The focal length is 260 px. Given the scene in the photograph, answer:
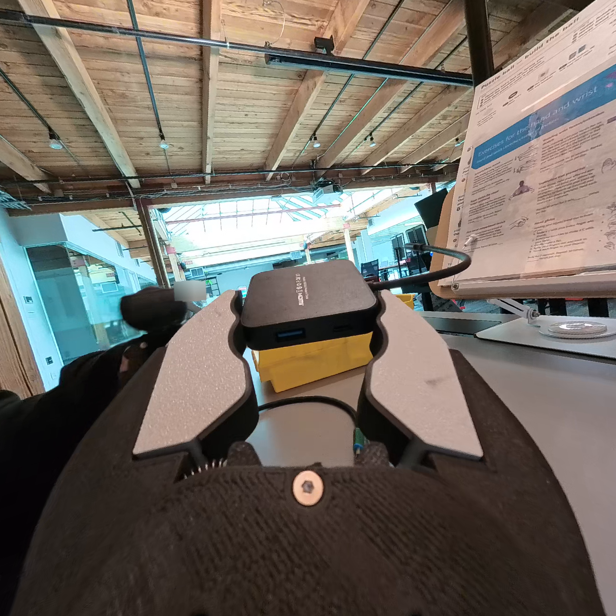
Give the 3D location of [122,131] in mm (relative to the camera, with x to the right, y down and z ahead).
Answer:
(-2537, -2418, 3532)

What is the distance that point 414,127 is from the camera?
4828 mm

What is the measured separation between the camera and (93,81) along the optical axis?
9.052 ft

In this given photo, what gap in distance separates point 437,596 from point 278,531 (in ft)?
0.083

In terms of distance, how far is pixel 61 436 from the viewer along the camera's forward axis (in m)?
0.297

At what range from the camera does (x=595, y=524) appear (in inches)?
5.59

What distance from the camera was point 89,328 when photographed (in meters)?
4.665

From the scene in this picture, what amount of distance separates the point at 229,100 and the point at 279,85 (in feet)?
2.271

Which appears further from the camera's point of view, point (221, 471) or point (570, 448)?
point (570, 448)

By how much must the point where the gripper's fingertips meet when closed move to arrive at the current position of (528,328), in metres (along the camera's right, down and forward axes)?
(0.386, 0.043, 0.309)

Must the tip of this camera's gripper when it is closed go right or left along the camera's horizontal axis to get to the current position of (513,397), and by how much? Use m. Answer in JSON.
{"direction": "right", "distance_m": 0.217}

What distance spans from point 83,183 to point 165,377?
5.922 meters

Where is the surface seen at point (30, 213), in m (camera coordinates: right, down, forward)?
(-4.345, -1.482, 4.053)

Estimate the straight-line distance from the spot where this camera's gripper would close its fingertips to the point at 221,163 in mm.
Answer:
5667

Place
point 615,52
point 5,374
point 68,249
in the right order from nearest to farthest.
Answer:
point 615,52
point 5,374
point 68,249

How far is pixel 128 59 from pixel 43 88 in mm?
996

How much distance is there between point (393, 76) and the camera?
3.019 metres

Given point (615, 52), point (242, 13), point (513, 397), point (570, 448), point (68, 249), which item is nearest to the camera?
point (570, 448)

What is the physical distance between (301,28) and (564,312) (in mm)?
3493

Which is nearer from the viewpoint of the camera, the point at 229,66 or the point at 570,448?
the point at 570,448

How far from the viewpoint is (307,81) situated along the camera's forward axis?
3258 mm

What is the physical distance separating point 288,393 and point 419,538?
0.367 meters

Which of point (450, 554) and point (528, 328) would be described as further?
point (528, 328)

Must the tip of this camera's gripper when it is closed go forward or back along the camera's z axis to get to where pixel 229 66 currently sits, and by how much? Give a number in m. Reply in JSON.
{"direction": "forward", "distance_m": 2.780}

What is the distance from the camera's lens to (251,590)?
3.9 cm

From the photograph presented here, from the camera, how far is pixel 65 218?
4.402 meters

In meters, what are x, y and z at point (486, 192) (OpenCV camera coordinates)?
(0.297, -0.191, 0.430)
